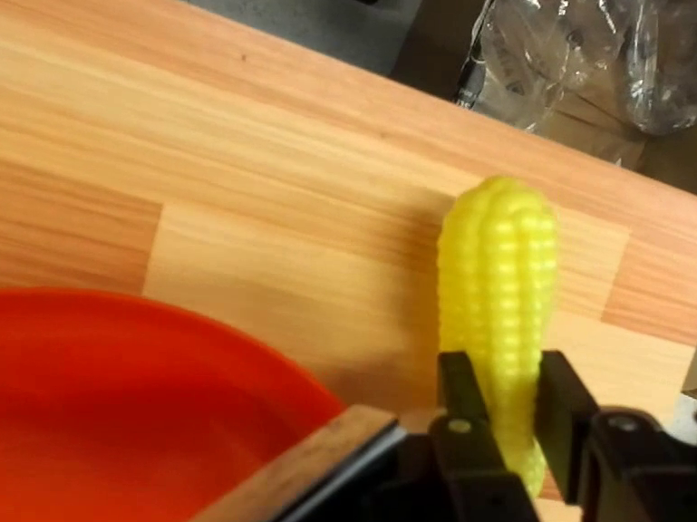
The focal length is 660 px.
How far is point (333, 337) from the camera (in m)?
0.185
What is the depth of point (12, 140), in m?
0.151
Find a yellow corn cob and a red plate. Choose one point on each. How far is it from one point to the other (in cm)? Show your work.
Yellow corn cob: pixel (496, 241), depth ≈ 16.3 cm
Red plate: pixel (45, 418), depth ≈ 16.0 cm
Offset across the image ≈ 11.7 cm
Depth offset = 16.3 − 16.0 = 0.3 cm
Straight-line distance = √(offset across the image² + depth offset²) = √(11.7² + 0.3²) = 11.7 cm
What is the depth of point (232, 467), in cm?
17.5
